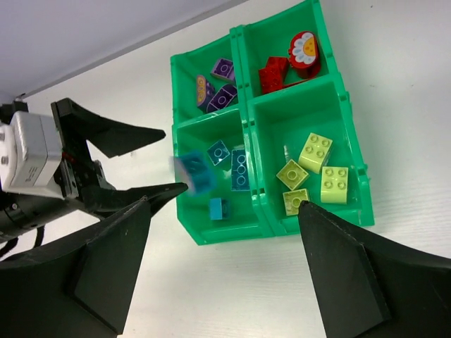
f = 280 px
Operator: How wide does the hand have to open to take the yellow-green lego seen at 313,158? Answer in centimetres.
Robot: 3.4 centimetres.
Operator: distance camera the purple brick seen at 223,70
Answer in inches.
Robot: 18.9 inches.
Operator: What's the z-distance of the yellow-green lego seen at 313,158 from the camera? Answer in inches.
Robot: 14.6 inches.
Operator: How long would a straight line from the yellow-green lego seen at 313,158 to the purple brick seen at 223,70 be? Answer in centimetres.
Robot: 22.5 centimetres.
